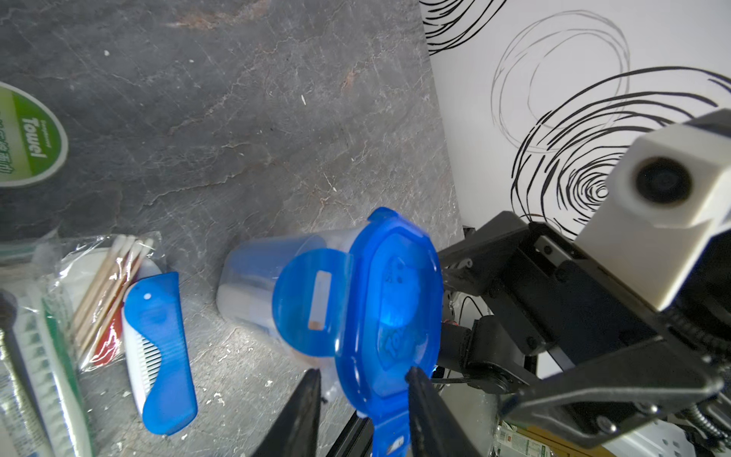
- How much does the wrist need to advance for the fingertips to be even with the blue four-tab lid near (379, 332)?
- approximately 0.6in
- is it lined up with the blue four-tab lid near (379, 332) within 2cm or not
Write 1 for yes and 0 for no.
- 1
